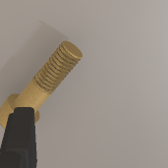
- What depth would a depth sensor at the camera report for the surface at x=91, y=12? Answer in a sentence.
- The surface at x=91, y=12 lies at roughly 262 mm from the camera.
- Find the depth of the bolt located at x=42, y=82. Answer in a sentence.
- The distance between the lens and the bolt located at x=42, y=82 is 263 mm.
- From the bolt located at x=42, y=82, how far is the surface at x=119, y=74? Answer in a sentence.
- The real-world distance between the bolt located at x=42, y=82 and the surface at x=119, y=74 is approximately 53 mm.
